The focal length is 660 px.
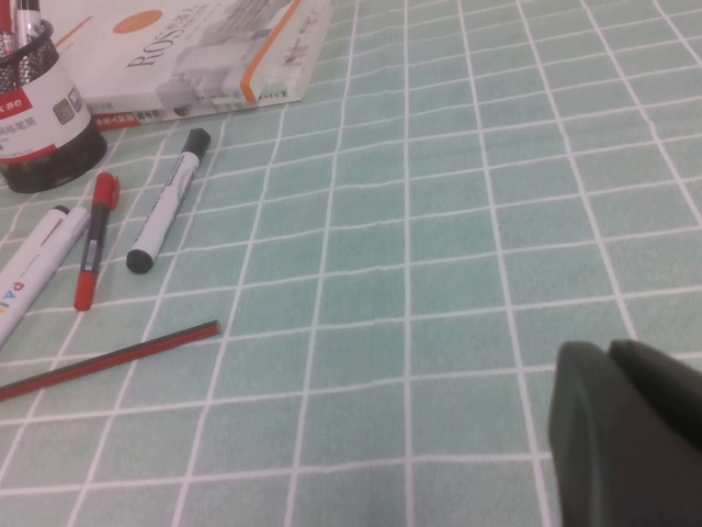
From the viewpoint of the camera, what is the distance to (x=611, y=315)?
288mm

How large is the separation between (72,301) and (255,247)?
4.32 inches

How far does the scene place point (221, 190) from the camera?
44.3 cm

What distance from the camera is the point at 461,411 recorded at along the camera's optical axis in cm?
27.0

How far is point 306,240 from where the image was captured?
1.258 feet

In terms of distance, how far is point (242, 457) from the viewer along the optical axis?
0.278 meters

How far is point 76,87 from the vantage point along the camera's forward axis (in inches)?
19.44

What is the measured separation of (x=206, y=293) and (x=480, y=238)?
15.2 centimetres

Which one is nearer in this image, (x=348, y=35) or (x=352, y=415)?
(x=352, y=415)

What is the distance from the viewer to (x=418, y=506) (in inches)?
9.60

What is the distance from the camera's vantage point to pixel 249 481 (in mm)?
269

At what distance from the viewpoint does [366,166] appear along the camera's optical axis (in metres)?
0.430

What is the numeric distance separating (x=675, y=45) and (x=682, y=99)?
0.073 m

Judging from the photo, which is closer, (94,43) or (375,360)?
(375,360)

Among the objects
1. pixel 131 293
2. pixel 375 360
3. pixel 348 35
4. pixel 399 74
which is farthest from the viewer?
pixel 348 35

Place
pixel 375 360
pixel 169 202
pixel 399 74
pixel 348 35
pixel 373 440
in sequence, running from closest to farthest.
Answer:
pixel 373 440 < pixel 375 360 < pixel 169 202 < pixel 399 74 < pixel 348 35

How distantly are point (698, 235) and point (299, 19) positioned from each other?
387 mm

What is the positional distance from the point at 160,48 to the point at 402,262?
354 millimetres

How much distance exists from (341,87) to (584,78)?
0.584ft

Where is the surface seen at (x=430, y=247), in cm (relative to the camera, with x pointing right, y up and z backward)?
(4.7, 1.3, -35.5)

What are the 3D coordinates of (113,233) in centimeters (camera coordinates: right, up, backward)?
(-14.8, 2.4, -43.1)

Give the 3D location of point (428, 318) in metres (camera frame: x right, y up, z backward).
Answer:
(0.041, -0.023, -0.315)

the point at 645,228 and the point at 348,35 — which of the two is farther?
the point at 348,35
